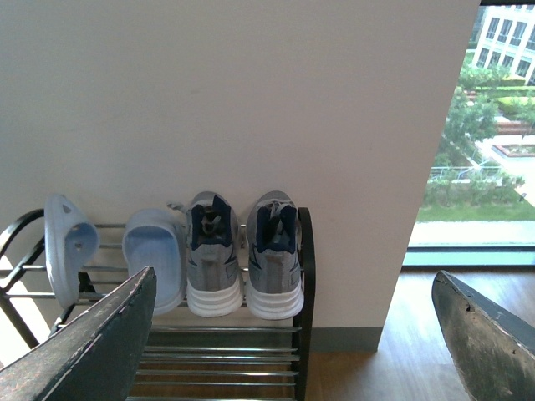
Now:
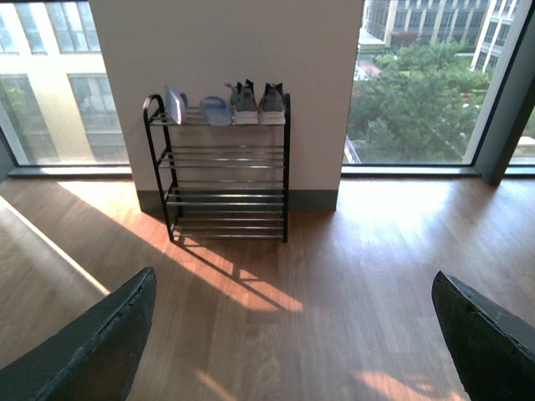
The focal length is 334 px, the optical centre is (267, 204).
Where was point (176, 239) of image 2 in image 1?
hidden
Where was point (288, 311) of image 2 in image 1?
hidden
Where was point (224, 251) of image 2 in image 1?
hidden
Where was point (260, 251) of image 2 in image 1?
hidden
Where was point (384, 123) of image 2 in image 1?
hidden
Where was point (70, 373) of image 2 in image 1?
on the gripper
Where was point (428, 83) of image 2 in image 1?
hidden
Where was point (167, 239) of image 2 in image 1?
hidden
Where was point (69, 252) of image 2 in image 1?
hidden
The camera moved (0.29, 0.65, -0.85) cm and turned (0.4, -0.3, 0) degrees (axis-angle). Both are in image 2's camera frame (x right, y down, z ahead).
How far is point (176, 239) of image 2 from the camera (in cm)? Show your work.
Same point in image 1: hidden, so can't triangulate
Estimated depth: about 132.7 cm
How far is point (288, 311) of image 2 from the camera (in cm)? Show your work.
Same point in image 1: hidden, so can't triangulate
Estimated depth: about 103.2 cm
